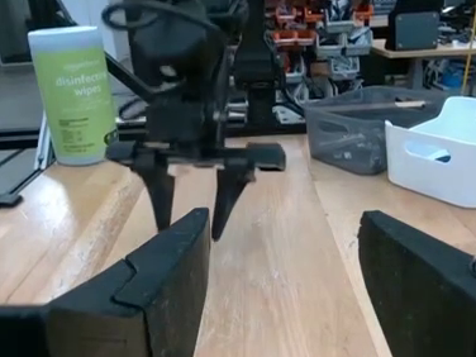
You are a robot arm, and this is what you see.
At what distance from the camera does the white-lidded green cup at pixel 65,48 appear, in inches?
About 23.2 in.
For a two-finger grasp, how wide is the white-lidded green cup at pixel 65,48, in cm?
It's about 9.9 cm across.
